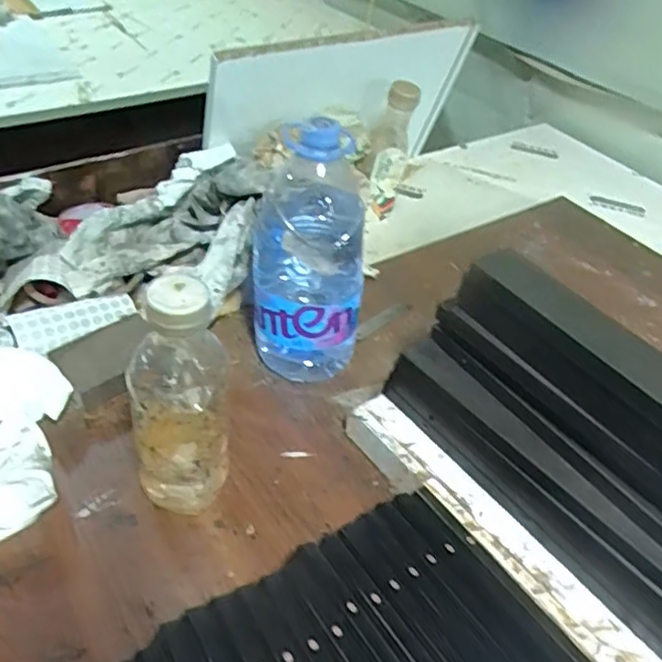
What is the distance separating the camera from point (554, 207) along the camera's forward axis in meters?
0.902

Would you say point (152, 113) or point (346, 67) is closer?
point (346, 67)

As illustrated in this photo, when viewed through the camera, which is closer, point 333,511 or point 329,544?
point 329,544

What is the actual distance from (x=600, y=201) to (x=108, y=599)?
0.858 metres

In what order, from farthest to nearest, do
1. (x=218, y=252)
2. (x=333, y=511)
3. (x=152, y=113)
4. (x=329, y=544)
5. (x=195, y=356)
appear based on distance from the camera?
(x=152, y=113)
(x=218, y=252)
(x=333, y=511)
(x=329, y=544)
(x=195, y=356)

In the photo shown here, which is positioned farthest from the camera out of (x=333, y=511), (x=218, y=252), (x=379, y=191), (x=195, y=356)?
(x=379, y=191)

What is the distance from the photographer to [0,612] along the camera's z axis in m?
0.439

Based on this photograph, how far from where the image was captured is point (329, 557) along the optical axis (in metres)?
0.449

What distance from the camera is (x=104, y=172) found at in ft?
2.430

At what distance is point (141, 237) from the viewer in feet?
2.310

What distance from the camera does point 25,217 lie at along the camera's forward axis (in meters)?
0.687

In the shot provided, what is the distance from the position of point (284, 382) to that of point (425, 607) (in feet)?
0.869

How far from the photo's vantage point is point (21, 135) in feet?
3.170

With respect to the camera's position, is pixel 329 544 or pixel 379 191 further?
pixel 379 191

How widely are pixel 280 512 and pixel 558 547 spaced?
0.218 meters

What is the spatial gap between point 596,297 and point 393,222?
288mm

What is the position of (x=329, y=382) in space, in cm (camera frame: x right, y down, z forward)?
(-0.1, 5.2, 63.3)

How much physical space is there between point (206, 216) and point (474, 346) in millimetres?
379

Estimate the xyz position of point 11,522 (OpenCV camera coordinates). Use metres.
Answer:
(-0.244, 0.146, 0.476)

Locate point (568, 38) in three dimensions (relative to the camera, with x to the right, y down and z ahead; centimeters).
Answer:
(40.6, -50.0, 106.4)

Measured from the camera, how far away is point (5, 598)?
446mm

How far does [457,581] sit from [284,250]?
0.317 metres

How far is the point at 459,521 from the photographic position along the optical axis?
48.0 centimetres
